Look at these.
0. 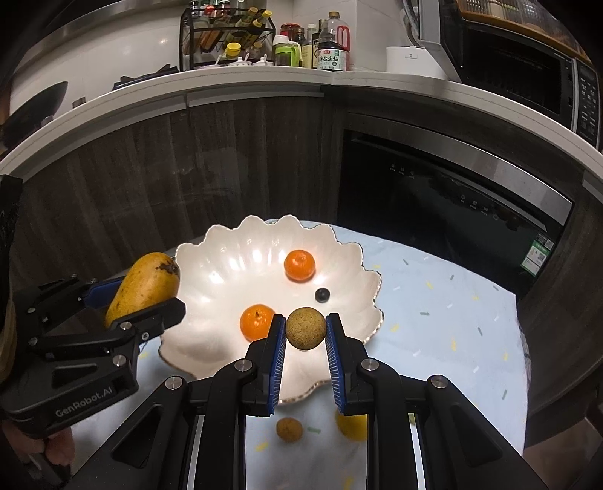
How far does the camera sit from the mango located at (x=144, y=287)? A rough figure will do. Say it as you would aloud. Twelve centimetres
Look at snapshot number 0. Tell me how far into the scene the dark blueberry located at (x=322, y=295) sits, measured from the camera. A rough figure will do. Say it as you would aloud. Thirty-one centimetres
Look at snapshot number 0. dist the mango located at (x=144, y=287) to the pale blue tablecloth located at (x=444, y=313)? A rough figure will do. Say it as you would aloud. Thirty-seven centimetres
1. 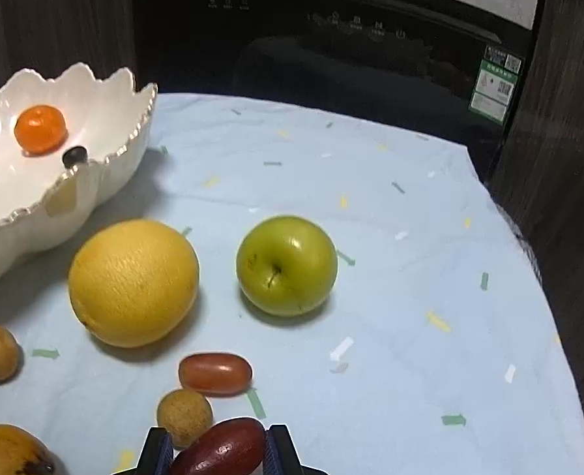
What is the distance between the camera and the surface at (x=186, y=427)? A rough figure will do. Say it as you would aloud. Thirteen centimetres
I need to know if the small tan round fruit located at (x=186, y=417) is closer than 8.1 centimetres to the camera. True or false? False
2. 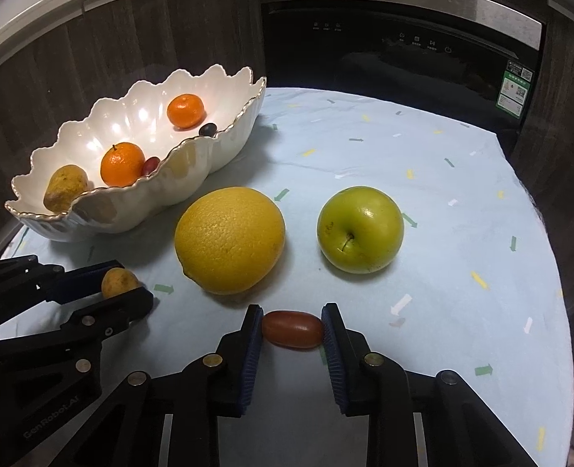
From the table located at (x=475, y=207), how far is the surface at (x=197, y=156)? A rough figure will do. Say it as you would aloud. Twenty-one centimetres
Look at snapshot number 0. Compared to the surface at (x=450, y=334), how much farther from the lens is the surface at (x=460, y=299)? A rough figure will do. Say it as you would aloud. Five centimetres
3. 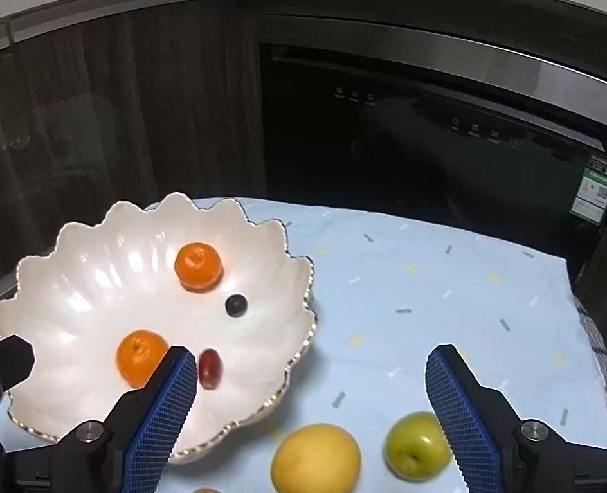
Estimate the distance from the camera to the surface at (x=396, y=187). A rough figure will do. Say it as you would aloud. Fifty-nine centimetres
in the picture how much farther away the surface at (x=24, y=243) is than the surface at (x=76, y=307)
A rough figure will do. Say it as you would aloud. Fourteen centimetres
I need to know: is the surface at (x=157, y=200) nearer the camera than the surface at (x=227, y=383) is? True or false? False
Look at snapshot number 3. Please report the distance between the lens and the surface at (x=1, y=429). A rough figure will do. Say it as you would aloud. Twenty-four centimetres
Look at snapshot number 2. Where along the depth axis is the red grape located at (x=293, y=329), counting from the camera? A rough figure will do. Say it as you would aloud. Eleven centimetres
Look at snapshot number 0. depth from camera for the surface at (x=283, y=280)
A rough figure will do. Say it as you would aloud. Thirty-five centimetres
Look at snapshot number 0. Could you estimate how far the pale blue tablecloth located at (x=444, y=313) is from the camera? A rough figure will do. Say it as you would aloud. Thirty centimetres
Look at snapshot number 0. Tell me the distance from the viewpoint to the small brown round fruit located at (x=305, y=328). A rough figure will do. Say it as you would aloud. Eleven centimetres
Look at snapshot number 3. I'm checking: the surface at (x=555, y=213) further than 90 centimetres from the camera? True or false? False
